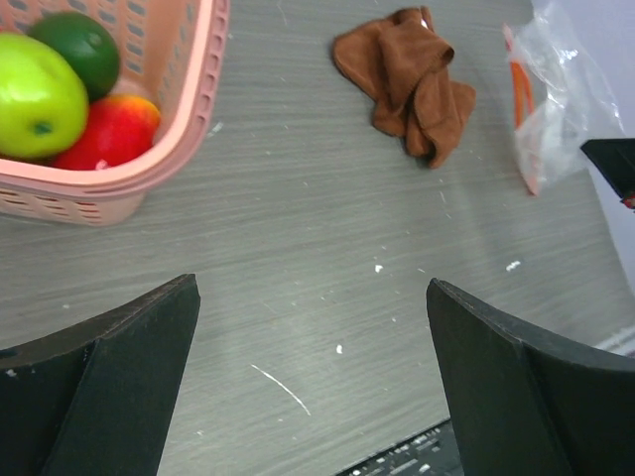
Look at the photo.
Taking leftward in the camera view as positive, is the sideways position of the green apple minus that of the gripper negative or positive?
Positive.
Suppose the picture were reflected as in a mirror. Where would the green apple sit relative to the gripper, right or left?
Right.
